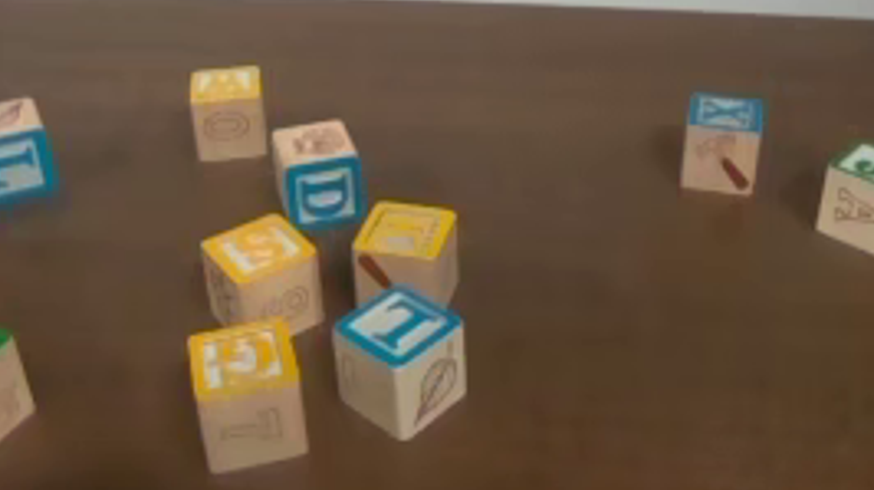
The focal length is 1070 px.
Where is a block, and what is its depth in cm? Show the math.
Position in the image: (402, 337)
Edges: (345, 402), (457, 315)
Size in pixels = √((457 − 345)² + (402 − 315)²) = 142 px
Physical size ≈ 4.6 cm
Depth = focal length × physical size ÷ size in pixels = 1070 × 4.6 ÷ 142 = 34.7 cm
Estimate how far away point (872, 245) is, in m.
0.418
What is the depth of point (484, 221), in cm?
43.9
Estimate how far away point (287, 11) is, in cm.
62.8
